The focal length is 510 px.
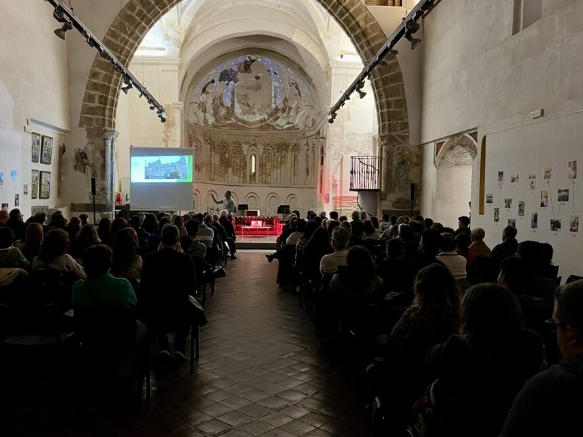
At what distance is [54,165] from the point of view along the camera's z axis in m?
12.6

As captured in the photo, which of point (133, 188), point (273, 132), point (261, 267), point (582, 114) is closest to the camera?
point (582, 114)

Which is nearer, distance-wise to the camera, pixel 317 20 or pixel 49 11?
pixel 49 11

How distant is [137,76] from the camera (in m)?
19.8

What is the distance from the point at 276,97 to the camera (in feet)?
90.1

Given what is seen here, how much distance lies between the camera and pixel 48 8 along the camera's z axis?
37.8 ft

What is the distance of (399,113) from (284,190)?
14097 mm

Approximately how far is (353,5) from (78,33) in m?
7.50

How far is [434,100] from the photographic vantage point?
12.8 m

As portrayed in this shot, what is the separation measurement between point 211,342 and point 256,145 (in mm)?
23107

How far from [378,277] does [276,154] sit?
78.4 ft

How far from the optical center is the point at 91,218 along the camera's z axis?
1342 centimetres

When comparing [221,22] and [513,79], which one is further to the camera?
[221,22]

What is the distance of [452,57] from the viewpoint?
11.4 m

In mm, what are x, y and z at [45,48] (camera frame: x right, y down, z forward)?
(-5782, -3991, 11585)

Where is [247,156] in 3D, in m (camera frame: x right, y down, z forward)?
(-2.44, -3.45, 27.82)

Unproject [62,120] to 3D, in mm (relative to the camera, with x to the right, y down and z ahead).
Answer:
(-5893, -2513, 12731)

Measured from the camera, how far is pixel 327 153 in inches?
837

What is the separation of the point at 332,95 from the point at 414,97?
6747 mm

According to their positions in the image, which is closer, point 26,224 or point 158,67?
point 26,224

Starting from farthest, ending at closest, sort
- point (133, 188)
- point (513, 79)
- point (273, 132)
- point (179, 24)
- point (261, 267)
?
point (273, 132)
point (179, 24)
point (133, 188)
point (261, 267)
point (513, 79)

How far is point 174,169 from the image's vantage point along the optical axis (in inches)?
561

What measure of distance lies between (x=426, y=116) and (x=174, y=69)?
35.8 feet
